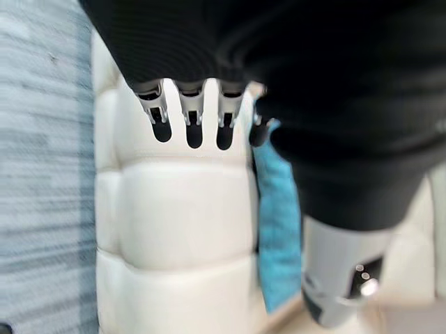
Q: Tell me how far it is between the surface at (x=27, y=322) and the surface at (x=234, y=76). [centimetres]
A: 73.3 centimetres.
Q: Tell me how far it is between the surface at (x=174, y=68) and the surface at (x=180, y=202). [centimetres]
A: 31.3 centimetres.
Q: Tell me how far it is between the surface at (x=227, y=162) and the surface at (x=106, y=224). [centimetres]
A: 30.5 centimetres.
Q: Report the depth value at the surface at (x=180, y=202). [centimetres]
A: 37.5 centimetres.
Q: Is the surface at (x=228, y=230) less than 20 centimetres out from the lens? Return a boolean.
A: False
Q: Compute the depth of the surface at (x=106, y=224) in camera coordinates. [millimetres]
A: 492 millimetres.
